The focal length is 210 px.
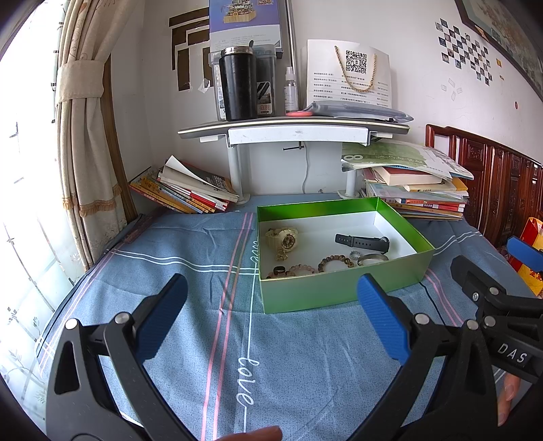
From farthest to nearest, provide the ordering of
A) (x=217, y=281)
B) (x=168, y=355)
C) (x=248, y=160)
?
1. (x=248, y=160)
2. (x=217, y=281)
3. (x=168, y=355)

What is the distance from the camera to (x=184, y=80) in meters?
0.517

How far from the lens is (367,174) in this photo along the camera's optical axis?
0.475m

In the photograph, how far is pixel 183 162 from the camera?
0.633m

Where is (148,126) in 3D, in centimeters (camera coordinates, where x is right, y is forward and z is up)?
(-42.6, 58.5, 30.7)

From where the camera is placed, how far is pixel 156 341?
6.6 cm

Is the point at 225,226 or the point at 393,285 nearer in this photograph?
the point at 393,285

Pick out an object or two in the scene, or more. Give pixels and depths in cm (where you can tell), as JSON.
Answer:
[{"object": "silver bangle", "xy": [371, 260]}, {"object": "black tumbler", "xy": [237, 84], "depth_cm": 34.2}, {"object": "white shelf", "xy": [295, 130], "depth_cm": 32.8}, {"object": "curtain", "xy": [84, 135]}, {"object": "pink bead bracelet", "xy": [298, 269]}, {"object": "black watch", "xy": [363, 242], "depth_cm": 36.6}]

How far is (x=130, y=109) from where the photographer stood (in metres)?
0.472

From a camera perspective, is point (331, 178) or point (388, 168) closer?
point (388, 168)

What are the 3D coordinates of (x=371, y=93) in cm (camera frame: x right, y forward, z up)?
(25.9, 42.6, 31.5)

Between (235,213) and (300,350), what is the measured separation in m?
0.376

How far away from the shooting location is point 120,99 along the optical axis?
0.414 metres

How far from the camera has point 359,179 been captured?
1.972 ft

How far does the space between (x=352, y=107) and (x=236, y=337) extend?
1.465ft

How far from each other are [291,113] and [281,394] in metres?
0.477

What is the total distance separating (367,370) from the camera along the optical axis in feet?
0.585

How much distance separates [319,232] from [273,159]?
307 millimetres
